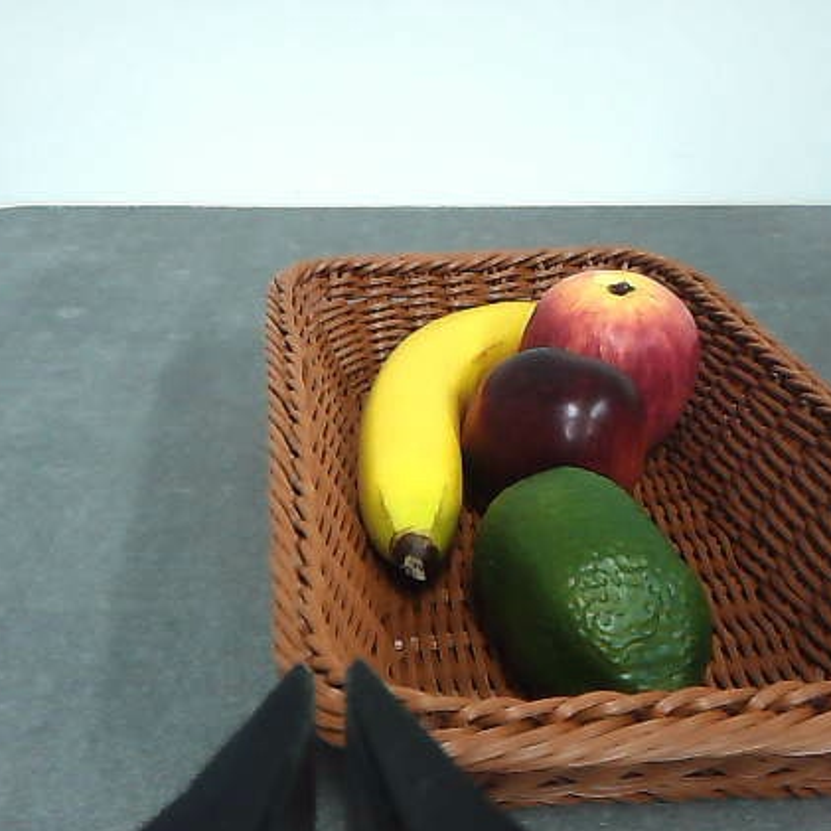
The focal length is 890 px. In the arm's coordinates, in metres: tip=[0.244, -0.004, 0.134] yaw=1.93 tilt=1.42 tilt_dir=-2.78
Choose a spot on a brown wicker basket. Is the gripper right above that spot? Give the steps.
Brown wicker basket: pixel (790, 713)
Spot straight below the gripper: below the image
Error right in the image: about 0.096 m
Error up in the image: about 0.051 m
Image right, in the arm's axes = (cos(yaw), sin(yaw)) = (cos(1.93), sin(1.93)) = (-0.352, 0.936)
Image up, in the arm's axes = (-sin(yaw), cos(yaw)) = (-0.936, -0.352)
Move = error right * image right + error up * image up = 0.096 * (-0.352, 0.936) + 0.051 * (-0.936, -0.352) = (-0.082, 0.072) m
Target = tip + move = (0.244, -0.004) + (-0.082, 0.072) = (0.162, 0.068) m
Length of the move = sqrt((-0.082)^2 + 0.072^2) = 0.109 m
Lined up (within 0.02 m)? 0.109 >= 0.02, so no
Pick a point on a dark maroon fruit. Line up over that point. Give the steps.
Dark maroon fruit: pixel (553, 413)
Spot straight below the gripper: below the image
Error right in the image: about 0.071 m
Error up in the image: about 0.176 m
Image right, in the arm's axes = (cos(yaw), sin(yaw)) = (cos(1.93), sin(1.93)) = (-0.352, 0.936)
Image up, in the arm's axes = (-sin(yaw), cos(yaw)) = (-0.936, -0.352)
Move = error right * image right + error up * image up = 0.071 * (-0.352, 0.936) + 0.176 * (-0.936, -0.352) = (-0.190, 0.005) m
Target = tip + move = (0.244, -0.004) + (-0.190, 0.005) = (0.054, 0.001) m
Length of the move = sqrt((-0.190)^2 + 0.005^2) = 0.190 m
Lined up before the move (within 0.02 m)? 0.190 >= 0.02, so no
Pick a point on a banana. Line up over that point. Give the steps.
Banana: pixel (419, 423)
Spot straight below the gripper: below the image
Error right in the image: about 0.028 m
Error up in the image: about 0.191 m
Image right, in the arm's axes = (cos(yaw), sin(yaw)) = (cos(1.93), sin(1.93)) = (-0.352, 0.936)
Image up, in the arm's axes = (-sin(yaw), cos(yaw)) = (-0.936, -0.352)
Move = error right * image right + error up * image up = 0.028 * (-0.352, 0.936) + 0.191 * (-0.936, -0.352) = (-0.189, -0.041) m
Target = tip + move = (0.244, -0.004) + (-0.189, -0.041) = (0.055, -0.045) m
Length of the move = sqrt((-0.189)^2 + (-0.041)^2) = 0.193 m
Lined up before the move (within 0.02 m)? 0.193 >= 0.02, so no
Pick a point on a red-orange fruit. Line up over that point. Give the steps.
Red-orange fruit: pixel (616, 326)
Spot straight below the gripper: below the image
Error right in the image: about 0.104 m
Error up in the image: about 0.226 m
Image right, in the arm's axes = (cos(yaw), sin(yaw)) = (cos(1.93), sin(1.93)) = (-0.352, 0.936)
Image up, in the arm's axes = (-sin(yaw), cos(yaw)) = (-0.936, -0.352)
Move = error right * image right + error up * image up = 0.104 * (-0.352, 0.936) + 0.226 * (-0.936, -0.352) = (-0.248, 0.018) m
Target = tip + move = (0.244, -0.004) + (-0.248, 0.018) = (-0.004, 0.014) m
Length of the move = sqrt((-0.248)^2 + 0.018^2) = 0.249 m
Lined up before the move (within 0.02 m)? 0.249 >= 0.02, so no
